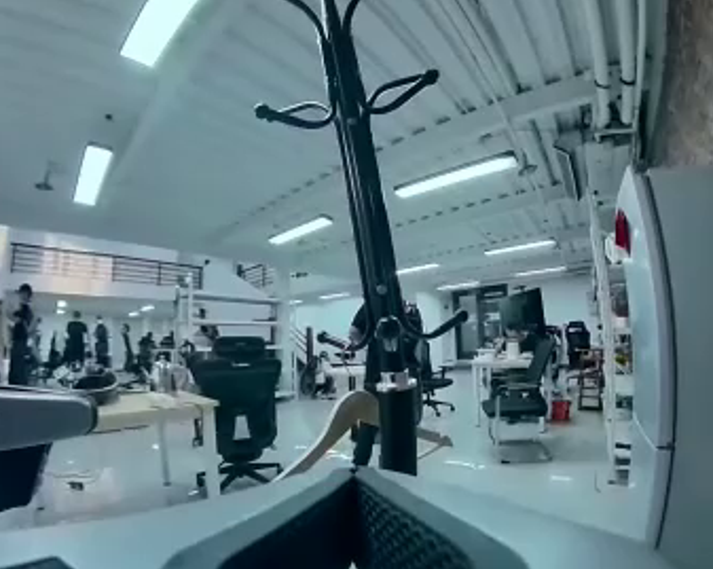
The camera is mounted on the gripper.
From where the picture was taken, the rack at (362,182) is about 1.4 ft away.
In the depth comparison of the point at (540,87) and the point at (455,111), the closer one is the point at (540,87).
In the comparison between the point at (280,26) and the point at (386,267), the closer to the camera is the point at (386,267).
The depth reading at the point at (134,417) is 3.9 ft.
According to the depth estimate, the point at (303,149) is 9.7 ft from the camera.
